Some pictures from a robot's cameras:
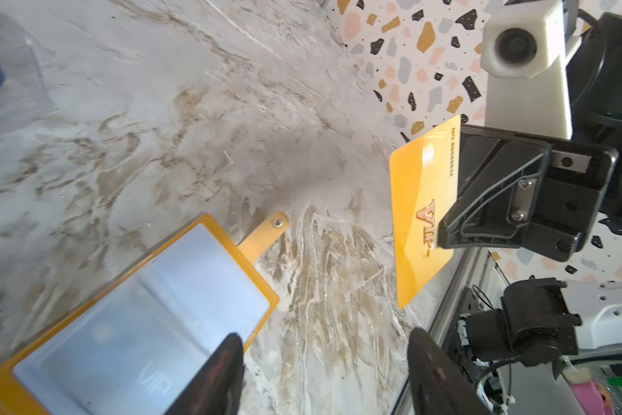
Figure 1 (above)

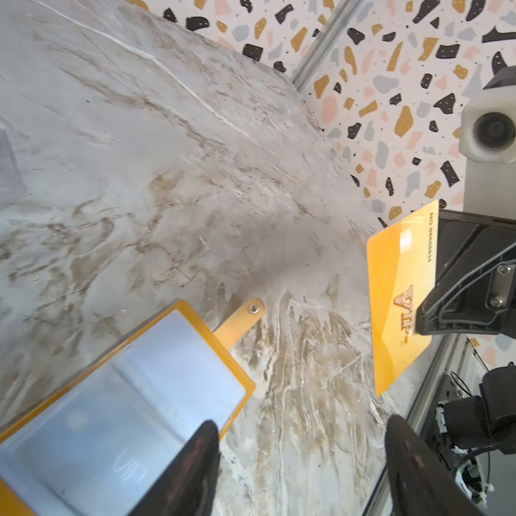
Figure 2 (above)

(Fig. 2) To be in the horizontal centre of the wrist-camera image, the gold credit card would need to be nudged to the left.
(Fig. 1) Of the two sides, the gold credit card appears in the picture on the right.
